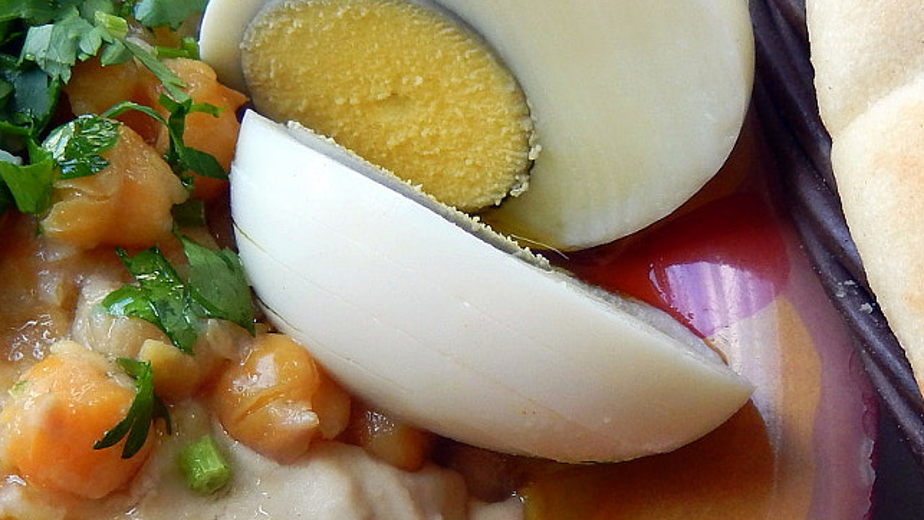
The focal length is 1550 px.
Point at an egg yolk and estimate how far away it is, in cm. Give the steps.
Position in the image: (393, 89)
Edges: (255, 17), (530, 163)
Span in pixels = sqrt((530 - 255)^2 + (163 - 17)^2) = 311 px
Real span ≈ 3.3 cm
Depth = focal length * real span / span in pixels = 1550 * 3.3 / 311 = 16.4 cm
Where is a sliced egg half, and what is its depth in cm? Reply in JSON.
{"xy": [530, 0], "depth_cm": 15.5}
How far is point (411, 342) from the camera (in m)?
0.146
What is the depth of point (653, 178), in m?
0.163
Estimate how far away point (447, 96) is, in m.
0.164
